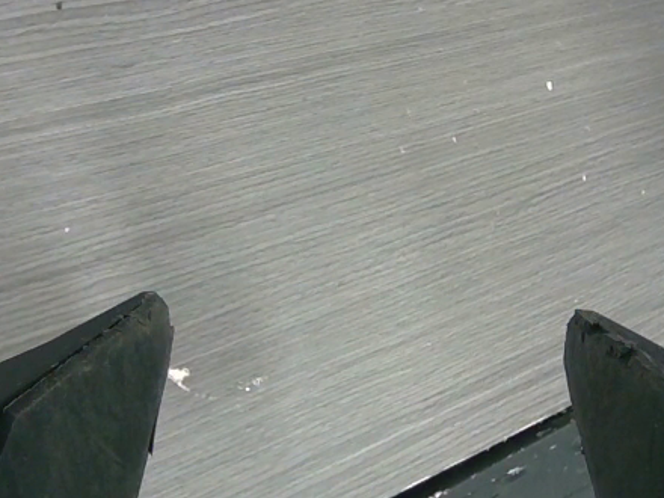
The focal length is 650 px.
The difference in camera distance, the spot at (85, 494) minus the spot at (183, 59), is -22 centimetres.
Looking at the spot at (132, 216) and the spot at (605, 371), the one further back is the spot at (132, 216).
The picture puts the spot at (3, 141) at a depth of 30 centimetres.
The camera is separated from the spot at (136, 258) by 31 centimetres.
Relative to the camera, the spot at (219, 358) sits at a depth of 32 centimetres.
